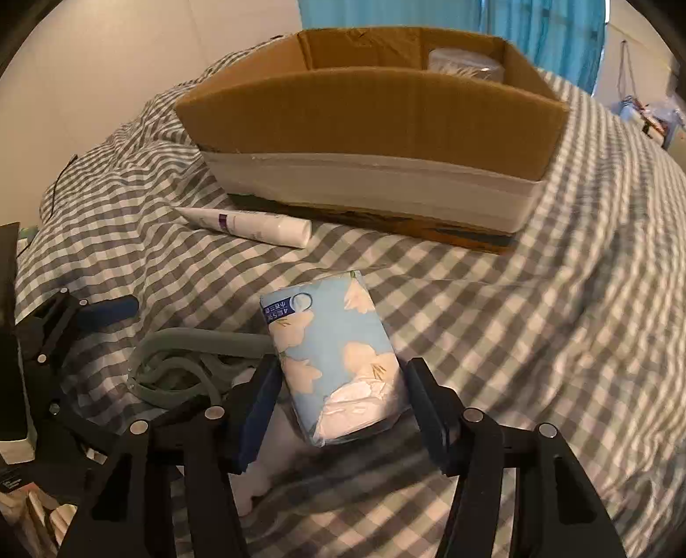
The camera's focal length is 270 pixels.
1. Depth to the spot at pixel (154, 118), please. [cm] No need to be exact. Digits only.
31
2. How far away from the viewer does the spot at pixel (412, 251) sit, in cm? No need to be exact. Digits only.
16
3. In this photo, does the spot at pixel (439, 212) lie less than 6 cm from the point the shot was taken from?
No.
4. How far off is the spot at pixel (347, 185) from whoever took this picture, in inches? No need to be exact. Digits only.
5
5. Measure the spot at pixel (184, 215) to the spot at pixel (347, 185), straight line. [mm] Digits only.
131
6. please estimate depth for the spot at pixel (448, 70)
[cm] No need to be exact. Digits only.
15
